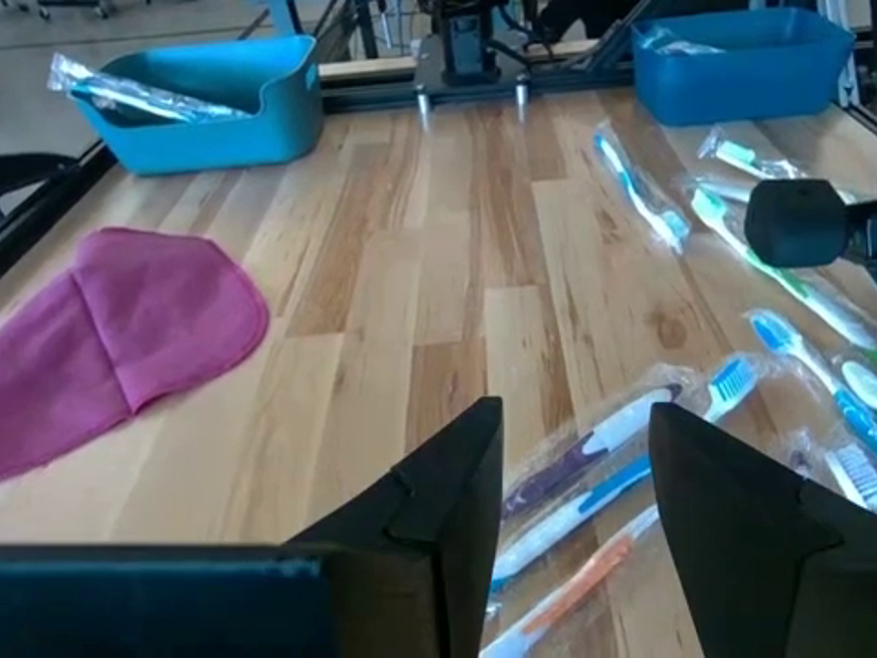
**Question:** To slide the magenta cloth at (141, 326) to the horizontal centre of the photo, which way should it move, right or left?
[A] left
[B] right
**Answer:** [B] right

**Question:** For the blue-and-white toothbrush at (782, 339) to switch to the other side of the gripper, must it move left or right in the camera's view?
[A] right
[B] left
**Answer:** [B] left

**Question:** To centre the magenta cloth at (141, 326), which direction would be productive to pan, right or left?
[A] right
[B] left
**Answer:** [B] left

